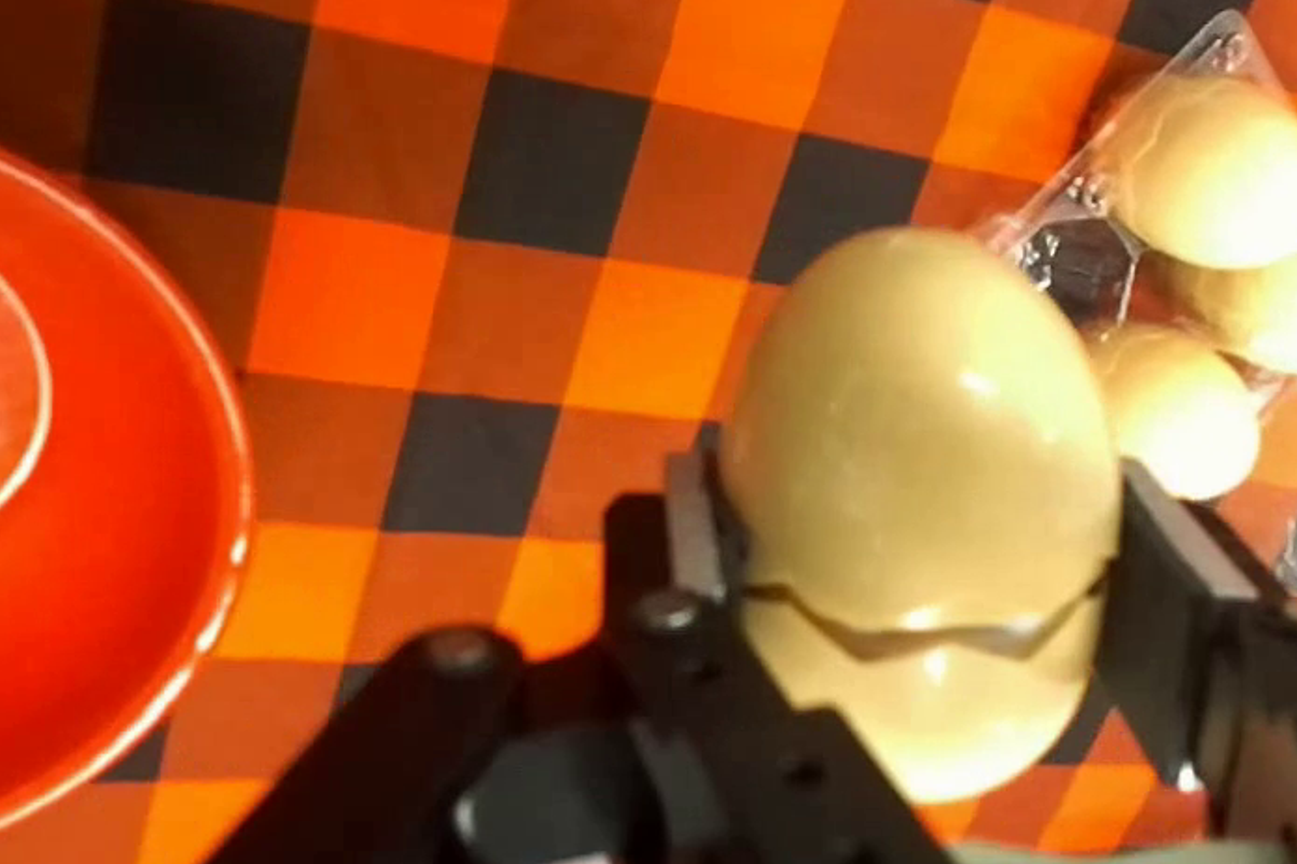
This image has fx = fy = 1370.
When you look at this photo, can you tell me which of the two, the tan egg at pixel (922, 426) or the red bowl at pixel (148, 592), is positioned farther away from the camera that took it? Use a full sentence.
Between the red bowl at pixel (148, 592) and the tan egg at pixel (922, 426), the one that lies farther from the camera is the red bowl.
